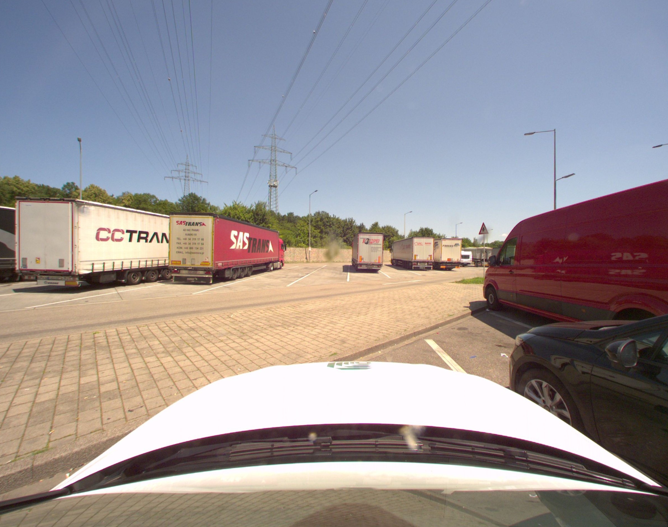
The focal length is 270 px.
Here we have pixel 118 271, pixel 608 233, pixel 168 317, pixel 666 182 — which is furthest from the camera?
pixel 118 271

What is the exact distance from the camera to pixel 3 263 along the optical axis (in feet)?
48.2

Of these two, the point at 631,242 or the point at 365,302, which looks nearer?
the point at 631,242

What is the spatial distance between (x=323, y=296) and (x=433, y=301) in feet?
13.9

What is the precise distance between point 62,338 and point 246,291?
8437mm

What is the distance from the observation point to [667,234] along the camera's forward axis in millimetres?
3171

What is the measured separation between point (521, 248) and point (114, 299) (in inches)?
552

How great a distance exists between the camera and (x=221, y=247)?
15.8 metres

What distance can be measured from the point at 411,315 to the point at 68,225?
14.4 m

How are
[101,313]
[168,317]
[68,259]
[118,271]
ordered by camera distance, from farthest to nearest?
[118,271], [68,259], [101,313], [168,317]

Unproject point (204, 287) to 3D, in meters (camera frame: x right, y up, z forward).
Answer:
(-6.94, -1.26, 14.88)

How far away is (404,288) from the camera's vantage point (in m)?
12.3

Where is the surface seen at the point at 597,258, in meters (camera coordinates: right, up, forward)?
(4.25, 0.08, 4.18)

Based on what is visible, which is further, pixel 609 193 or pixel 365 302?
pixel 365 302

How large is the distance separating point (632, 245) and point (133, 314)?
10.7 metres

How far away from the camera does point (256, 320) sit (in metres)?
6.27

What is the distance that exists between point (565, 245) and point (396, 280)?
14503mm

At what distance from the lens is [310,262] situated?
1886 inches

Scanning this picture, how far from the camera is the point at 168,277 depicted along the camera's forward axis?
1784 centimetres

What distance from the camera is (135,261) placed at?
594 inches

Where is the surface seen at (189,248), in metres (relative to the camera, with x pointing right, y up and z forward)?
(-7.99, 0.85, 15.37)

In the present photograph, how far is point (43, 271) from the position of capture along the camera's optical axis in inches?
478

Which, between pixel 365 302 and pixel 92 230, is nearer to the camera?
pixel 365 302
